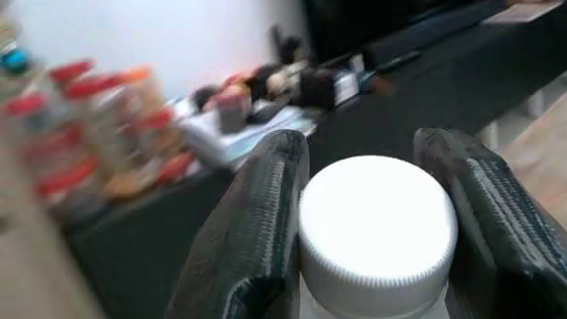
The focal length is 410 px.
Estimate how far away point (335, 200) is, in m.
0.075
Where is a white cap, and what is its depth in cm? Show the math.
Location: (378, 219)
Opposite edges: (300, 241), (455, 241)
Apparent size = 455 − 300 = 155 px
Physical size ≈ 2.6 cm
Distance from the camera = focal length × physical size / apparent size = 410 × 2.6 / 155 = 6.9 cm
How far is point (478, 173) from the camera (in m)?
0.073
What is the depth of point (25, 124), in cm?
80.3
